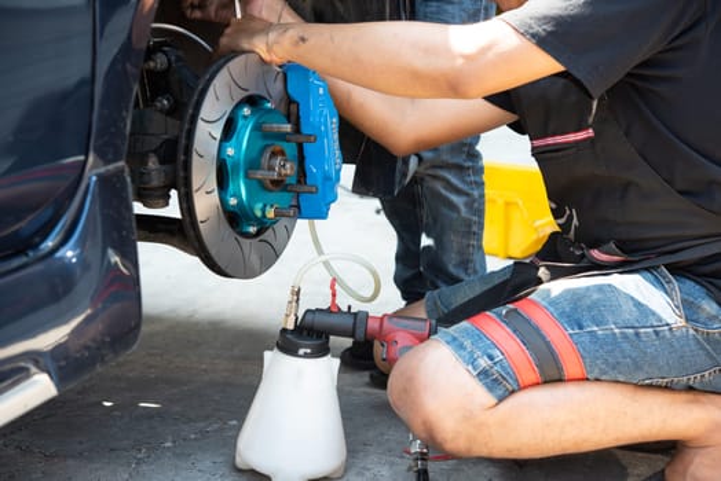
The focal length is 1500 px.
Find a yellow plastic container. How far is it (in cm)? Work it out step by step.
Pixel: (515, 210)
Edges: (512, 164), (518, 257)
Apparent size = sqrt((518 - 512)^2 + (257 - 164)^2) = 93 px
Real size ≈ 22.0 cm
Distance = focal length * real size / apparent size = 1500 * 22.0 / 93 = 354.8 cm
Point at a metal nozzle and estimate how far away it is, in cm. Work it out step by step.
Pixel: (292, 308)
Edges: (288, 329), (296, 286)
Apparent size = sqrt((296 - 288)^2 + (329 - 286)^2) = 44 px
Real size ≈ 6.4 cm
Distance = focal length * real size / apparent size = 1500 * 6.4 / 44 = 218.2 cm
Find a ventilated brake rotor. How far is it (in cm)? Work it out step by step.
Pixel: (238, 166)
Edges: (235, 276), (244, 54)
Apparent size = sqrt((244 - 235)^2 + (276 - 54)^2) = 222 px
Real size ≈ 31.4 cm
Distance = focal length * real size / apparent size = 1500 * 31.4 / 222 = 212.2 cm
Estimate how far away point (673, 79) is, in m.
2.02
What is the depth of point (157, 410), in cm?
244.0
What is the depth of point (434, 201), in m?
2.68
